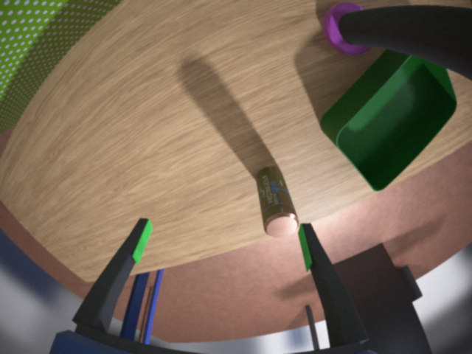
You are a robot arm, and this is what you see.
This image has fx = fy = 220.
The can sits 184 millimeters from the gripper's fingertips.
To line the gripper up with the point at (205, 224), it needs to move 68 millimeters to the left.
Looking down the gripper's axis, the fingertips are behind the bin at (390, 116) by 257 millimeters.
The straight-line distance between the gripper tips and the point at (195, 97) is 254 millimeters.
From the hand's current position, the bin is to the right.
